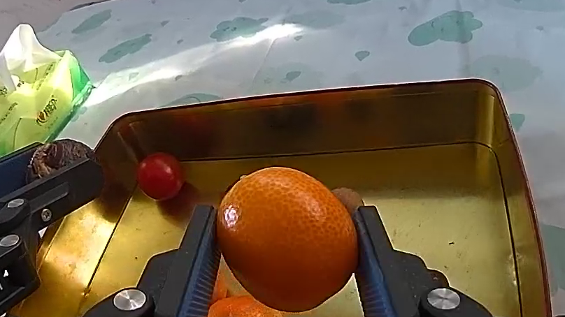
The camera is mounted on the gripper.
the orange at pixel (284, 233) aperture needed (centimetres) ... 4
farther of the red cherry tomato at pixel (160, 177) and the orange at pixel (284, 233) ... red cherry tomato
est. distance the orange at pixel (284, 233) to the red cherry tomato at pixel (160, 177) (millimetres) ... 175
